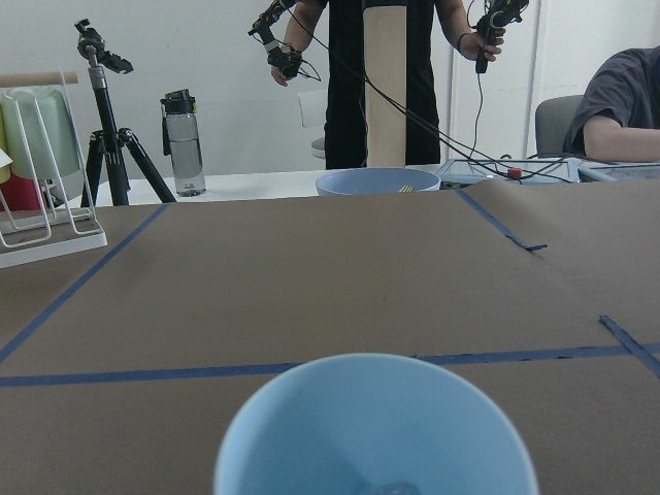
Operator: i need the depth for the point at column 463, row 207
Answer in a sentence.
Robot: Along the camera's viewing axis, the point at column 463, row 207 is 585 mm out.
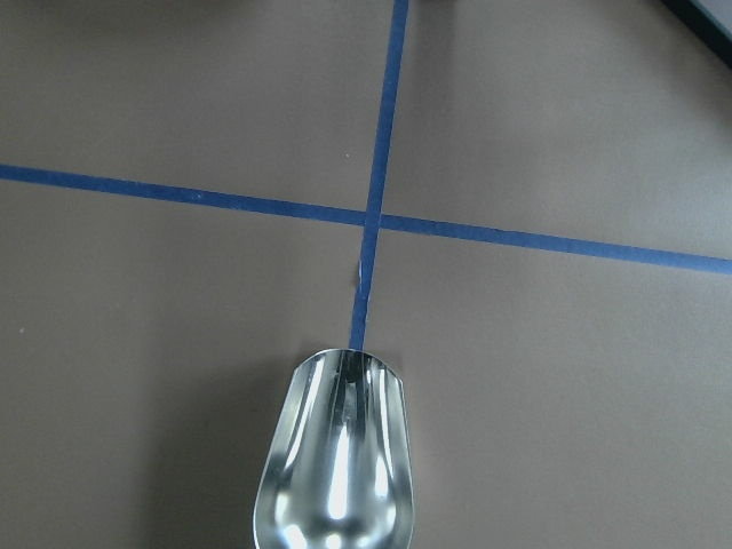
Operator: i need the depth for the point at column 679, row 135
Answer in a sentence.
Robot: Along the camera's viewing axis, the point at column 679, row 135 is 365 mm out.
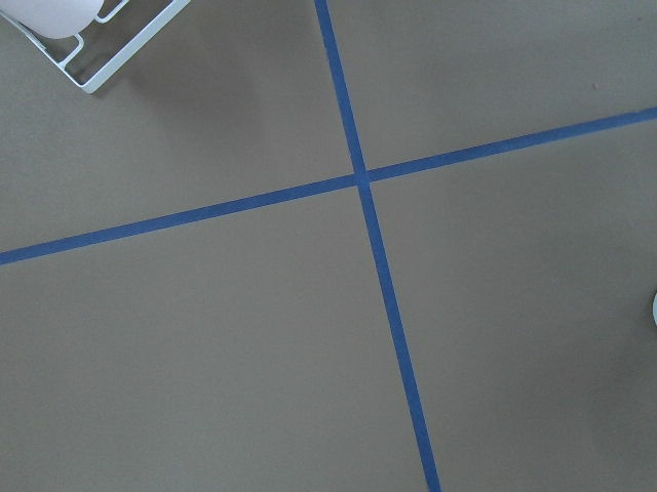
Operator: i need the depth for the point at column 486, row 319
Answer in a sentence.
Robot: Along the camera's viewing axis, the point at column 486, row 319 is 386 mm out.
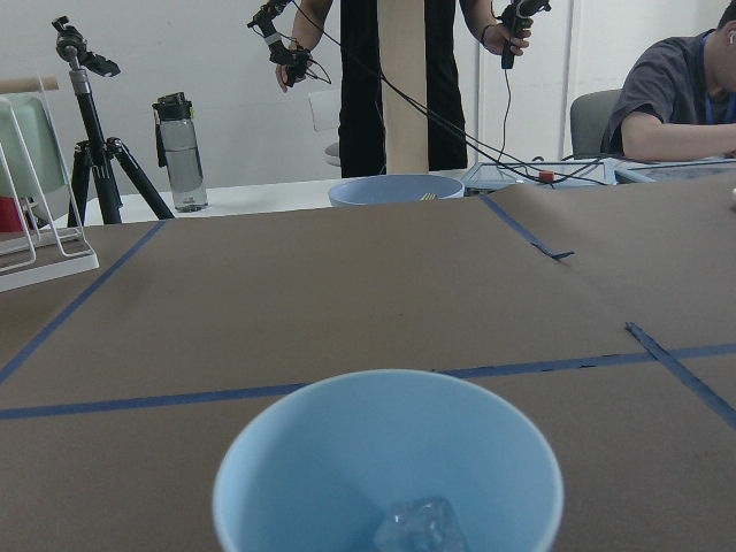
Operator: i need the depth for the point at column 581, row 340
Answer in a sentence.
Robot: Along the camera's viewing axis, the point at column 581, row 340 is 337 mm out.
